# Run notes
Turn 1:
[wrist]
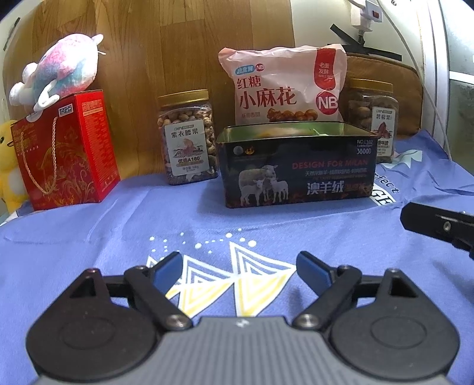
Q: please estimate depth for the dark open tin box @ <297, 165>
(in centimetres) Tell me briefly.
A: 24.6 centimeters or so.
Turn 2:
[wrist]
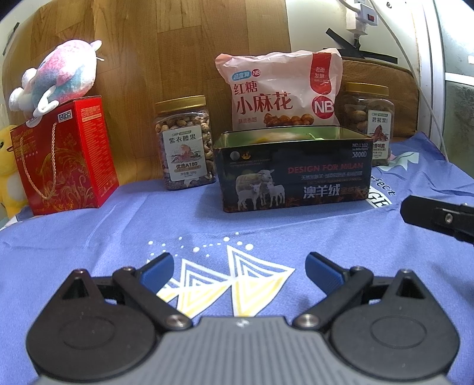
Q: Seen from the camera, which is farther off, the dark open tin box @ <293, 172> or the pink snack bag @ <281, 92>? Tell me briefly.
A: That's the pink snack bag.
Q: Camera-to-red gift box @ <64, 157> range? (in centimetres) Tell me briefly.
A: About 27.4 centimeters.
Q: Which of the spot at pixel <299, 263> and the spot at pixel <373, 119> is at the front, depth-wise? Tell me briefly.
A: The spot at pixel <299, 263>, it seems.
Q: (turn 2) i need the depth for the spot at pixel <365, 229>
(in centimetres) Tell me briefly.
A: I'd estimate 20.2 centimeters.
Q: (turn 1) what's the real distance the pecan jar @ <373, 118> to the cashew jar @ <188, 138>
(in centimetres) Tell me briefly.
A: About 32.5 centimeters apart.
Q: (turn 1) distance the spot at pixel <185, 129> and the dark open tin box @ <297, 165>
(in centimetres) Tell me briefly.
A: ~18.5 centimeters
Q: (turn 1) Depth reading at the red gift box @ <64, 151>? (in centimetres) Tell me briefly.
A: I'd estimate 27.0 centimeters.
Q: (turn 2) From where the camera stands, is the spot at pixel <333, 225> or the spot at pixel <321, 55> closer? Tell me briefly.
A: The spot at pixel <333, 225>, I think.
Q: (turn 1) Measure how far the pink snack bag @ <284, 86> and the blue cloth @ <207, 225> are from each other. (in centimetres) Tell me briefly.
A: My estimate is 25.7 centimeters.
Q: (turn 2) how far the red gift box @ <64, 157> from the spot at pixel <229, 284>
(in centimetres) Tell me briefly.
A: About 33.9 centimeters.
